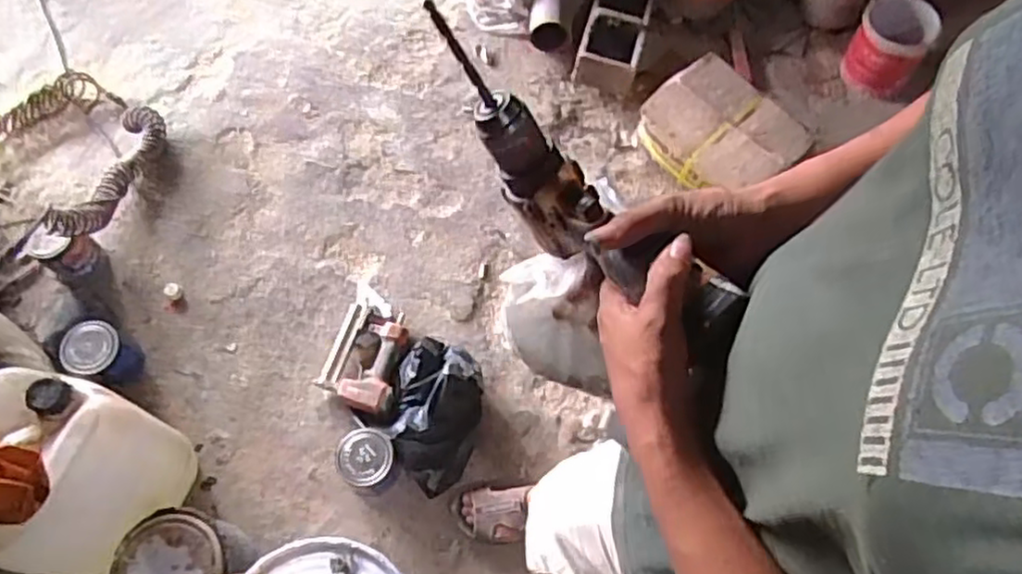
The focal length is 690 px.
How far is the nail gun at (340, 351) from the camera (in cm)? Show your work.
Endpoints: (378, 292), (332, 393)
Actual span ≈ 24.2 cm
Span in pixels = √((378 - 332)² + (393 - 292)²) = 111 px
Depth = focal length · actual span / span in pixels = 690 · 24.2 / 111 = 150.4 cm
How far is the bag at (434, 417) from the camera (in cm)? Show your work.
Endpoints: (453, 344), (427, 496)
Actual span ≈ 32.0 cm
Span in pixels = √((453 - 427)² + (496 - 344)²) = 154 px
Depth = focal length · actual span / span in pixels = 690 · 32.0 / 154 = 143.4 cm
